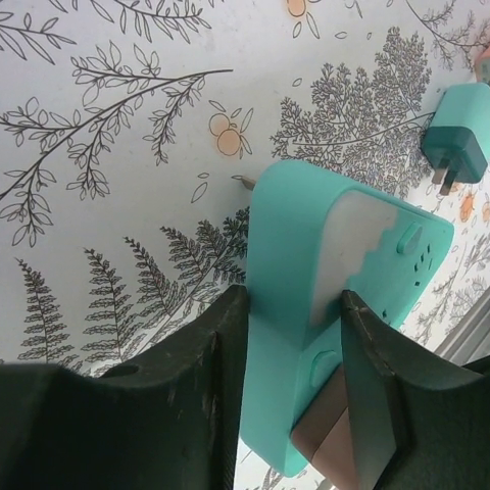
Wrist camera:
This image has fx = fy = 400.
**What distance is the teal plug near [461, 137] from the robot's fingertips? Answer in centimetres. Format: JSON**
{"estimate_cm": 13.9}

